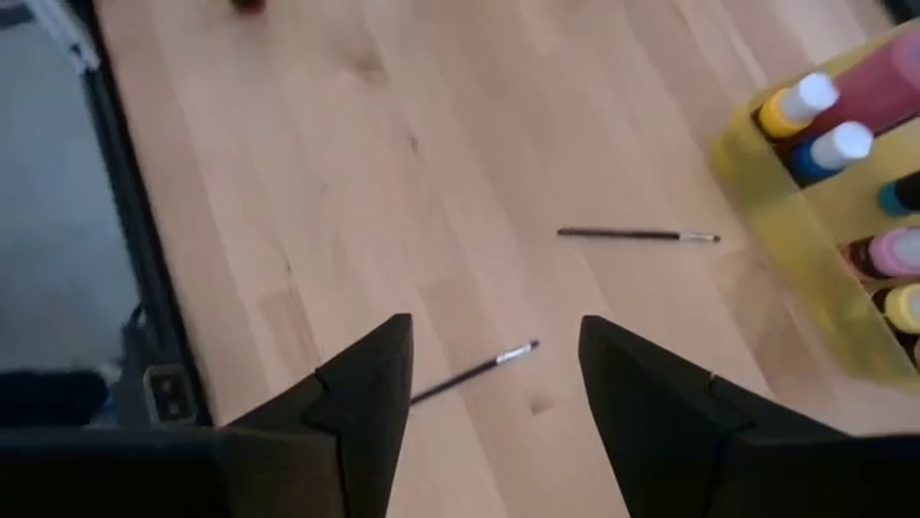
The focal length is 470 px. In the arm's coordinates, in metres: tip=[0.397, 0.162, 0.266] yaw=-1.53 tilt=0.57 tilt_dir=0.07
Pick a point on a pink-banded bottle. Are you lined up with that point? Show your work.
Pink-banded bottle: at (883, 256)
Going straight down, the gripper lands at: (478, 350)
Error right in the image ≈ 0.287 m
Error up in the image ≈ 0.064 m
Image right, in the arm's axes = (cos(yaw), sin(yaw)) = (cos(-1.53), sin(-1.53)) = (0.041, -0.999)
Image up, in the arm's axes = (-sin(yaw), cos(yaw)) = (0.999, 0.041)
Move = error right × image right + error up × image up = 0.287 × (0.041, -0.999) + 0.064 × (0.999, 0.041) = (0.076, -0.284) m
Goal = tip + move = (0.397, 0.162) + (0.076, -0.284) = (0.473, -0.122) m
Distance to move = √(0.076² + (-0.284)²) = 0.294 m
Lined up (within 0.02 m)? 0.294 ≥ 0.02, so no
